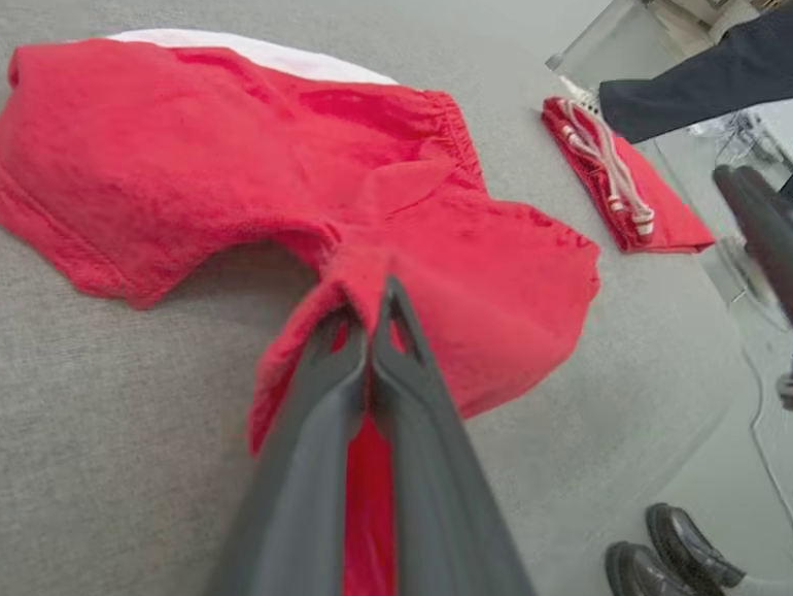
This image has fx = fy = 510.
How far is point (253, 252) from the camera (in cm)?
23.8
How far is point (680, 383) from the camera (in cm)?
39.7
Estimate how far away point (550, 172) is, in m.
0.454
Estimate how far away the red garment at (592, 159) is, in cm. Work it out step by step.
Physical size ≈ 19.0 cm
Opposite edges: (544, 106), (675, 250)
Size in pixels = √((675 − 544)² + (250 − 106)²) = 195 px
Distance from the camera = focal length × physical size / size in pixels = 510 × 19.0 / 195 = 49.7 cm
